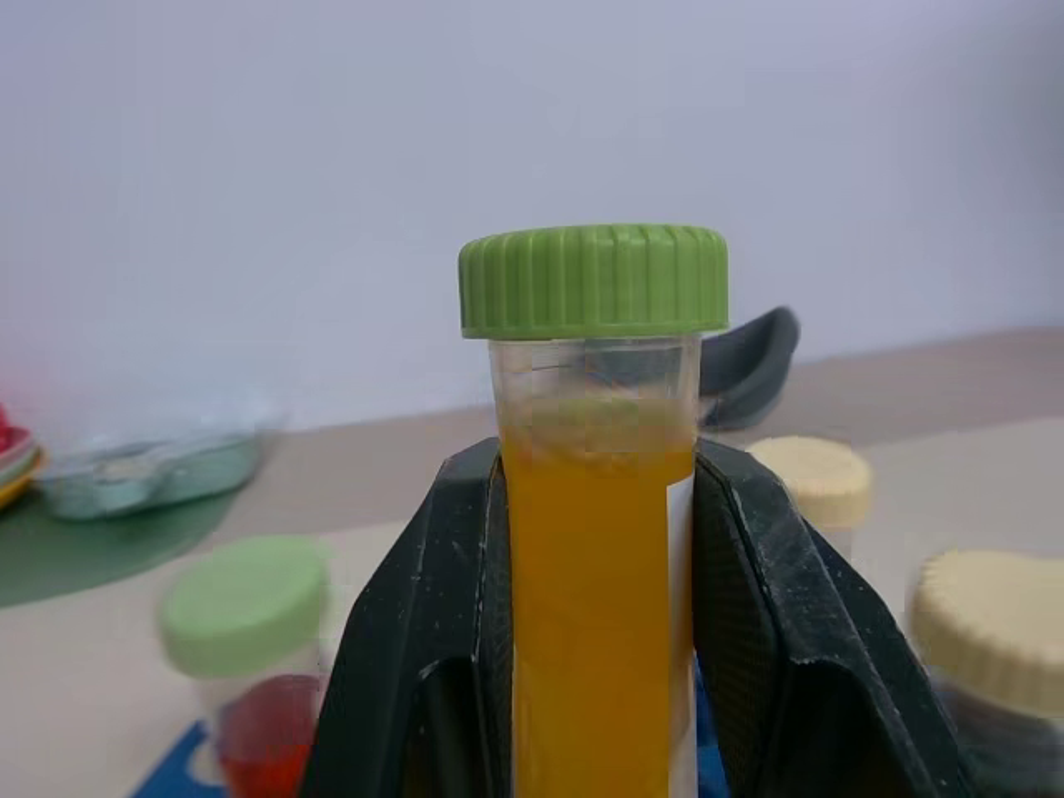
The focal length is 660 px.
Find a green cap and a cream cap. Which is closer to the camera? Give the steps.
Green cap: pixel (596, 281), depth ≈ 6.8 cm
Cream cap: pixel (988, 607), depth ≈ 11.9 cm
Compare the depths: 6.8 < 11.9
Closer: green cap
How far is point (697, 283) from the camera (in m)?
0.072
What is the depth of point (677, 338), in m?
0.073
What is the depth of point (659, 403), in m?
0.073
